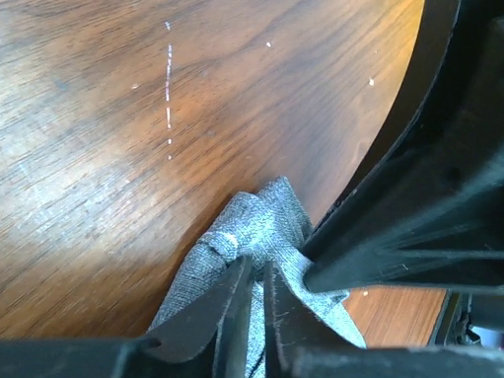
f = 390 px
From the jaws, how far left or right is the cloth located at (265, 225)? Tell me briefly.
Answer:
For the cloth located at (265, 225): 0.4 cm to the right.
